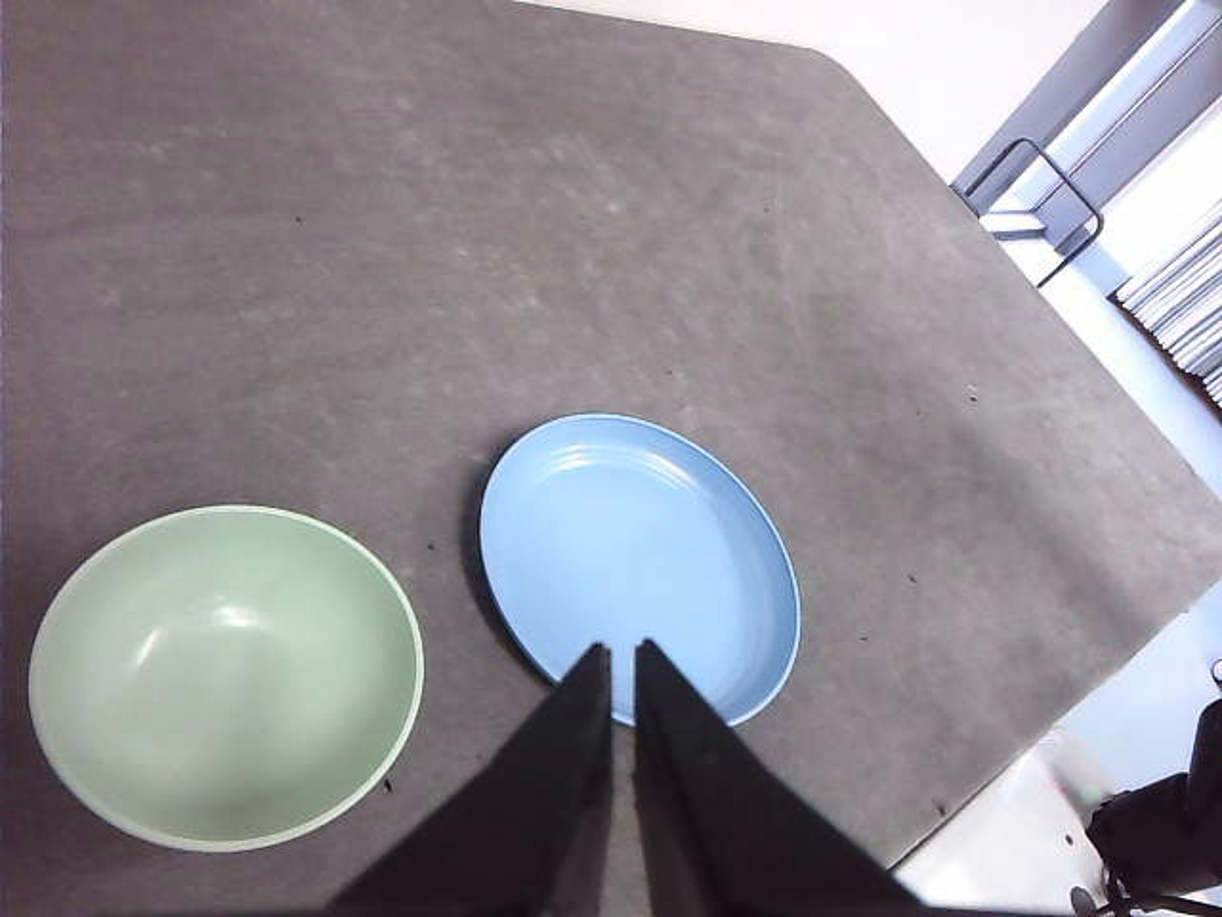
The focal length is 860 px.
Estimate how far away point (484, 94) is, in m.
0.738
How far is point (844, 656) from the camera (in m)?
0.550
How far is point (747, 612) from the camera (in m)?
0.520
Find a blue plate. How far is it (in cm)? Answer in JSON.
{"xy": [621, 535], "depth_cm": 51.5}
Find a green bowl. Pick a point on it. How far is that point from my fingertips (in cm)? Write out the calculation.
Where the fingertips would meet: at (632, 667), depth: about 12.3 cm
Green bowl: at (226, 667), depth: about 38.4 cm
Forward = object depth - fingertip depth = 38.4 - 12.3 = 26.1 cm
Right of the fingertips: about -17.7 cm
Down from the fingertips: about 6.2 cm
Total distance = sqrt(forward^2 + right^2 + down^2) = sqrt(26.1^2 + (-17.7)^2 + 6.2^2) = 32.1 cm
